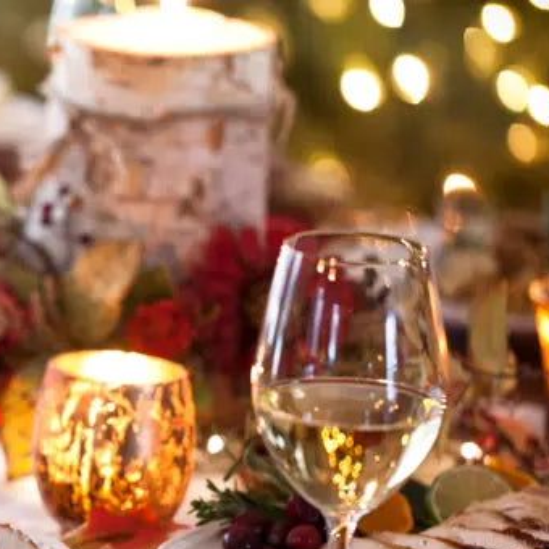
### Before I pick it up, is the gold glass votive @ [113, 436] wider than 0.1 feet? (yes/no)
Yes

